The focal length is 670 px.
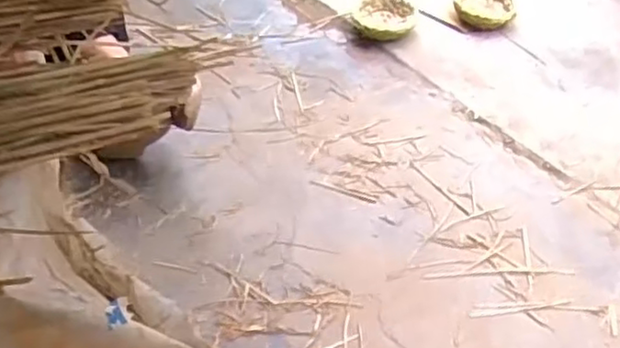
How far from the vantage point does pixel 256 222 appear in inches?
50.45

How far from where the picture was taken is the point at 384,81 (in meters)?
1.72

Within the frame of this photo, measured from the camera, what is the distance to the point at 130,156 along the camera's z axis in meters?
1.38

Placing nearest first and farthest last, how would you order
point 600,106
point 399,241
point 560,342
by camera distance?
1. point 560,342
2. point 399,241
3. point 600,106

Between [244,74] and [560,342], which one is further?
[244,74]

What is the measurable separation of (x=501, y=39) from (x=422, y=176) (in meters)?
0.66

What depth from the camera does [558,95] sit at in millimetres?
1656

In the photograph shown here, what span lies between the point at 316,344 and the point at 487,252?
0.39 m

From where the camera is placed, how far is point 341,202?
1339mm

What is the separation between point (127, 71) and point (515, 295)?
807mm

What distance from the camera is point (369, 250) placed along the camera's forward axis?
1.24 m

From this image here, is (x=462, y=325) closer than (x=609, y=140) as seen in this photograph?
Yes

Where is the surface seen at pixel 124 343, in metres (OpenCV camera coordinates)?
(-0.149, 0.137, 0.544)

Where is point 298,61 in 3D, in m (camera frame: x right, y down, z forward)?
(-0.029, -0.291, 1.732)

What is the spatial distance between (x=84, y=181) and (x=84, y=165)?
3.1cm

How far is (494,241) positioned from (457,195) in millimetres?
144

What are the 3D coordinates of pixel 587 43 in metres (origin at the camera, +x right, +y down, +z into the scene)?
(0.829, -0.391, 1.947)

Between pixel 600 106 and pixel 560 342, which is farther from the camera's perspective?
pixel 600 106

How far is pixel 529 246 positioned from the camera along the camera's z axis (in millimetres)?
1265

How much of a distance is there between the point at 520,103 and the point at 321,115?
0.51 metres

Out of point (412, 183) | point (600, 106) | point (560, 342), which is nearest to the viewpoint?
point (560, 342)

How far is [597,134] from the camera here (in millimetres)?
1528

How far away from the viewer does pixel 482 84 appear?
1.71 m
